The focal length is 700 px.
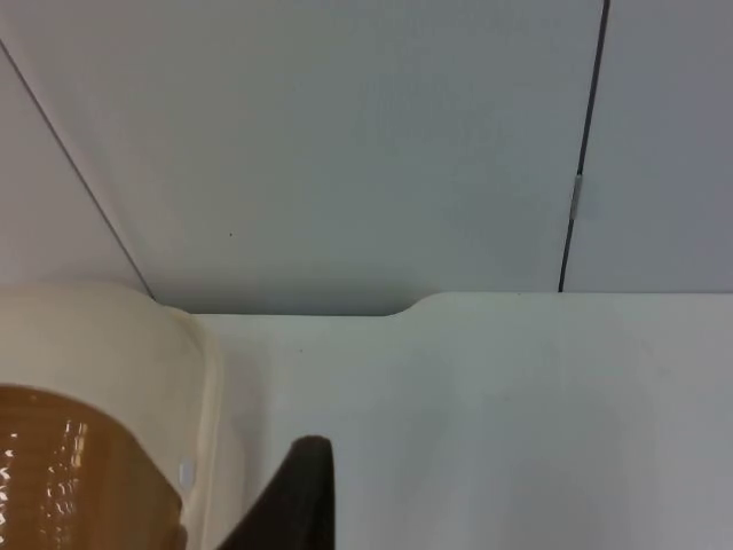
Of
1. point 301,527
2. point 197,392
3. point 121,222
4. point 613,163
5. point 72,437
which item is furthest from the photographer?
point 121,222

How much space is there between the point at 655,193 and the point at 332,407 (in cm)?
30.0

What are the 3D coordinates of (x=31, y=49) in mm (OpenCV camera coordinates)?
(-225, -166, 476)

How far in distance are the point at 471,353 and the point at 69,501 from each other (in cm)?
34.8

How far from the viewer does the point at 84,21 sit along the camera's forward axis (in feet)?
1.49

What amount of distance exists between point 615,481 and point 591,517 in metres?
0.03

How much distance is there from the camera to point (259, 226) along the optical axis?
1.954 feet

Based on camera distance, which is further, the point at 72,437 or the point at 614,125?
the point at 614,125

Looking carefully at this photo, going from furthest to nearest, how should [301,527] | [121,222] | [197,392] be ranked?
[121,222] → [197,392] → [301,527]

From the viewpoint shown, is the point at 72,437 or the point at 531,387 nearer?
the point at 72,437

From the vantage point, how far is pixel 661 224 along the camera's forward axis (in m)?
0.55

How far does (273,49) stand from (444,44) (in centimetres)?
11.1

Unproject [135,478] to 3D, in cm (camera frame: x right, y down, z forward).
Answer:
(-12.0, 9.6, 36.8)

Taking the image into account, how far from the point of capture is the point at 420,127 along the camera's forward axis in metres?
0.49

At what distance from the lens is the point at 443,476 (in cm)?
52.7

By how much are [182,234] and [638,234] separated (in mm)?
382

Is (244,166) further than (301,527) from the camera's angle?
Yes

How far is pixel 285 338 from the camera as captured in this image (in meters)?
0.63

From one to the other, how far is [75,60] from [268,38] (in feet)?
0.46

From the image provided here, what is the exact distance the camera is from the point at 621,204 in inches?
20.98

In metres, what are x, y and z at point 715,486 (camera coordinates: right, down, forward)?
(0.248, 0.136, 0.500)

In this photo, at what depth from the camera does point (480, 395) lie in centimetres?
56.8

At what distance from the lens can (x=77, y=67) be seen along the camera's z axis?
1.584ft
